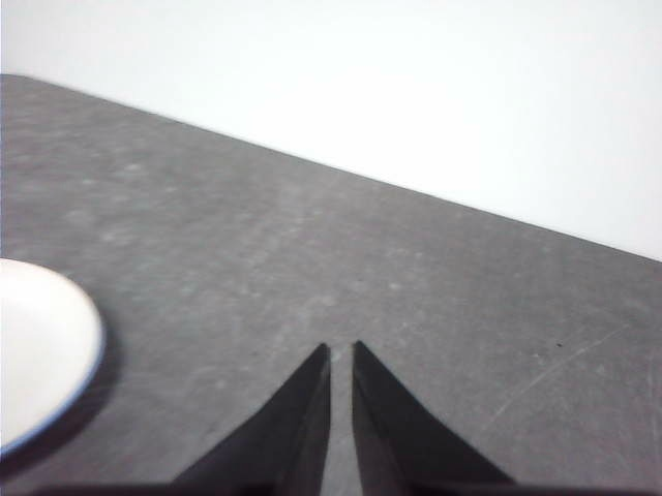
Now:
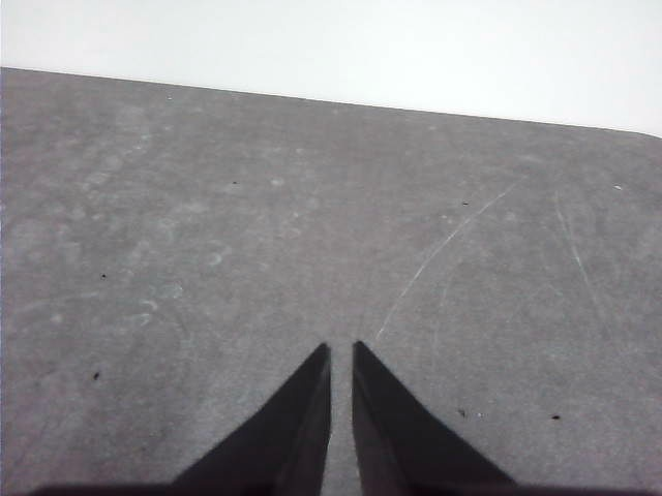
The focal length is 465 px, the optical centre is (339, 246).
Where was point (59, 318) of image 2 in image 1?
[224, 383]
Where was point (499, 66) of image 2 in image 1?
[627, 204]
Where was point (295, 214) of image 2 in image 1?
[404, 323]
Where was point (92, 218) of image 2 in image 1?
[253, 295]
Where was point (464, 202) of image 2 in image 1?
[559, 343]
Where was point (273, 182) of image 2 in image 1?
[391, 286]
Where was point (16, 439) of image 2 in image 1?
hidden
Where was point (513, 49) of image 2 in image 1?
[644, 191]
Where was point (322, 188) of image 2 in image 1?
[431, 300]
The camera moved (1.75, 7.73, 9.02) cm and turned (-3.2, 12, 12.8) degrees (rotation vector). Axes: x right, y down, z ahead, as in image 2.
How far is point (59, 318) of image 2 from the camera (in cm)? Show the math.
Match in image 1: (224, 383)
Lens distortion: small
Without the rotation = (224, 383) rotated by (3.2, -12, -12.8) degrees = (151, 398)
Shift in x = 151 - 59 = 92 px
Pixels from centre = 151 - 339 = -188 px
Depth = (focal length · move right - pixels from centre · move ahead) / shift = (465 · 1.75 - (-188) · 9.02) / 92 = (813.75 - (-1695.76)) / 92 = 2509.51 / 92 = 27.3 cm
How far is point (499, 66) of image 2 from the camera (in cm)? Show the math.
Match in image 1: (627, 204)
Lens distortion: small
Without the rotation = (627, 204) rotated by (3.2, -12, -12.8) degrees = (492, 136)
Shift in y = 136 - 66 = 70 px
Pixels from centre = 136 - 246 = -110 px
Depth = (focal length · move down - pixels from centre · move ahead) / shift = (465 · 7.73 - (-110) · 9.02) / 70 = (3594.45 - (-992.2)) / 70 = 4586.65 / 70 = 65.5 cm
